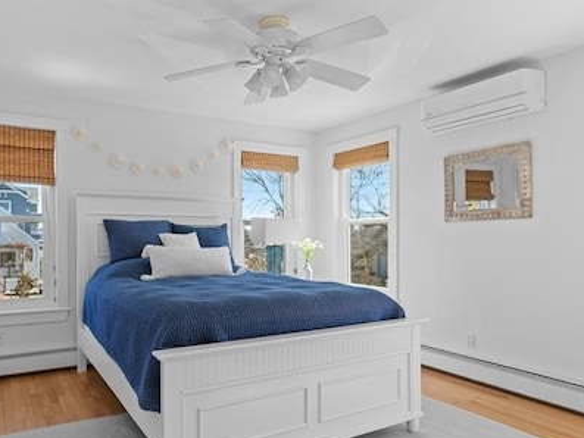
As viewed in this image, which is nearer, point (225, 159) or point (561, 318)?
point (561, 318)

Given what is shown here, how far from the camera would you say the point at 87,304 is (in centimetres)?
345

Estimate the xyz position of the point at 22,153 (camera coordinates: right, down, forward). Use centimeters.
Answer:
(-227, -56, 368)

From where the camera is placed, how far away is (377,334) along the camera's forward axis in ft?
8.49

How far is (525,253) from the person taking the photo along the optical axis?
3.65 metres

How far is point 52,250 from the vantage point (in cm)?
384

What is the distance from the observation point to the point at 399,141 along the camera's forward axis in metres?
4.64

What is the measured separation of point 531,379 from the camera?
3508mm

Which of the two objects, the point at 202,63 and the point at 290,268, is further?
the point at 290,268

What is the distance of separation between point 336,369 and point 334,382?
0.22 ft

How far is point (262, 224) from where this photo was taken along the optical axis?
15.1 ft

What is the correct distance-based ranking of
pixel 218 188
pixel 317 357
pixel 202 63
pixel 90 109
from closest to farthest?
pixel 317 357 < pixel 202 63 < pixel 90 109 < pixel 218 188

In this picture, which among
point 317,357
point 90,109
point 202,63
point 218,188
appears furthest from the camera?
point 218,188

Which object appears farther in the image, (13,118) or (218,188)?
(218,188)

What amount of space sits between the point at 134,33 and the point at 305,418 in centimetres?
239

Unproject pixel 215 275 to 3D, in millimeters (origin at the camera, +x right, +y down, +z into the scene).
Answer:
(-593, 436, 3521)

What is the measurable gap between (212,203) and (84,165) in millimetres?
1276

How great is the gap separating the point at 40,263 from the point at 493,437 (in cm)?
358

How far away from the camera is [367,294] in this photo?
8.94ft

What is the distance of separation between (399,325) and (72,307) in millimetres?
2744

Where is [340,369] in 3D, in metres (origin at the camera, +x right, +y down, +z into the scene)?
(0.24, 0.78, 2.44)

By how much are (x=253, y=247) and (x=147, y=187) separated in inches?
55.1

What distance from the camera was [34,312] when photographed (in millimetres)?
3643
